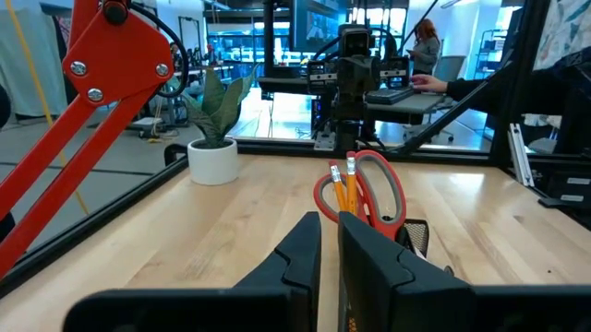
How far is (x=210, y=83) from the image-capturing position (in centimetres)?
52.1

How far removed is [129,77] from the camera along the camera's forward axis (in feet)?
0.551

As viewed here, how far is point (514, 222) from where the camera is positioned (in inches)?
18.52

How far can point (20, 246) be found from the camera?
0.554 ft

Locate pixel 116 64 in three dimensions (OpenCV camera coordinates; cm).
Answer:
(-10.0, -5.8, 16.3)

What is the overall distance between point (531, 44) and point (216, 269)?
737mm

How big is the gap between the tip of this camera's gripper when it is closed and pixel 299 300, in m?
0.064

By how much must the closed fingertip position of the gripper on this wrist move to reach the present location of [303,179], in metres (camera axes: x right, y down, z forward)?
(0.001, 0.001, 0.522)

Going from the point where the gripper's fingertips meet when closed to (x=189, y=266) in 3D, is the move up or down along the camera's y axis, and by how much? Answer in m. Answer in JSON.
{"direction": "down", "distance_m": 0.100}

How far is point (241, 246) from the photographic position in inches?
16.07

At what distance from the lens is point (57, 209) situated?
174 mm

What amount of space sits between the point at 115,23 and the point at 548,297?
19.7cm

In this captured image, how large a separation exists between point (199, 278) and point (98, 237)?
187 mm

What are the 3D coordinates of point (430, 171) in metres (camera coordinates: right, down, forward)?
(0.304, 0.005, 0.682)

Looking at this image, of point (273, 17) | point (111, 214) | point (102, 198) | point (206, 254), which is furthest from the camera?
point (102, 198)

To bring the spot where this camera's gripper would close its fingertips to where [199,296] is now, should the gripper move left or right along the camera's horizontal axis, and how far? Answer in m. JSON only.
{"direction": "left", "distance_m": 0.022}

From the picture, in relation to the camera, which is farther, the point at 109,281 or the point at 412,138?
the point at 412,138

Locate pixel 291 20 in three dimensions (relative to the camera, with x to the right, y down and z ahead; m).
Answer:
(-0.028, -0.628, 1.255)

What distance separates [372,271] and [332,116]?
677mm

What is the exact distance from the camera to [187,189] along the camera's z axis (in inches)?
22.73

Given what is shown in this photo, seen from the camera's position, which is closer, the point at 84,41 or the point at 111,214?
the point at 84,41

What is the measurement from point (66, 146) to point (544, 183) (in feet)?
2.939

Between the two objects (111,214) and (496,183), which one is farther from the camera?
(496,183)

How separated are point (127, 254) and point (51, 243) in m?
0.095

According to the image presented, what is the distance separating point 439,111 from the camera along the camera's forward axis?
3.967ft

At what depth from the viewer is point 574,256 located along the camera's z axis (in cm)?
39.0

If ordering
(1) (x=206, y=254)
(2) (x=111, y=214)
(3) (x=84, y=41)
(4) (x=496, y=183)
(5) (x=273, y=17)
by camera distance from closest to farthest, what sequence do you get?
(3) (x=84, y=41)
(1) (x=206, y=254)
(2) (x=111, y=214)
(4) (x=496, y=183)
(5) (x=273, y=17)
